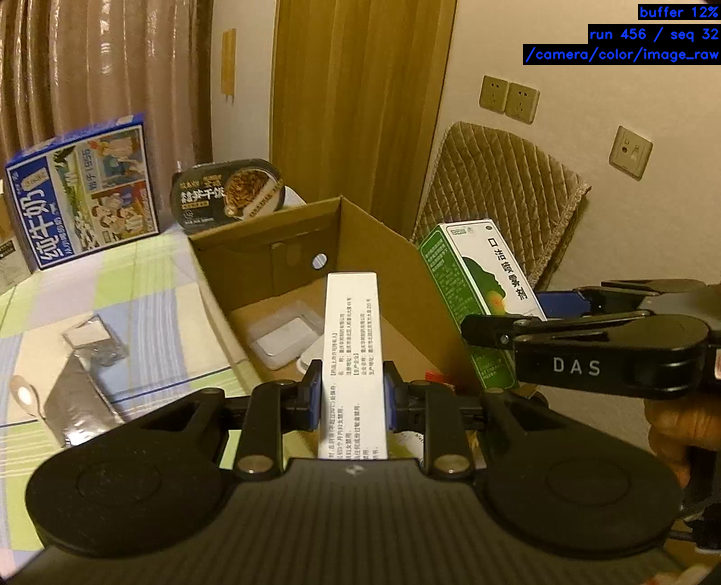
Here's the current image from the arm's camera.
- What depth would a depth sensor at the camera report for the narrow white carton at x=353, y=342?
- The camera is 0.144m from the narrow white carton at x=353, y=342.
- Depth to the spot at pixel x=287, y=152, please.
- 0.719m from the camera.
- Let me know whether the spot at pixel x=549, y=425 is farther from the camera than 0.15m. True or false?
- False.
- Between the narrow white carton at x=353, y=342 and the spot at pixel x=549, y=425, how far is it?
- It comes to 0.089m.
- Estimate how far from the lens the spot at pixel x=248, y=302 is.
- Close to 0.443m.
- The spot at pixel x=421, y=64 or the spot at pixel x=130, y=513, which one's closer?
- Closer: the spot at pixel x=130, y=513
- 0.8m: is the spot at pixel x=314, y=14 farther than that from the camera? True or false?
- False.
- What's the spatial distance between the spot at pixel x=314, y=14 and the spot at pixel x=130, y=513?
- I get 0.791m.
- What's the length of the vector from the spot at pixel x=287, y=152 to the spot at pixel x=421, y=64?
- 0.439m or so.
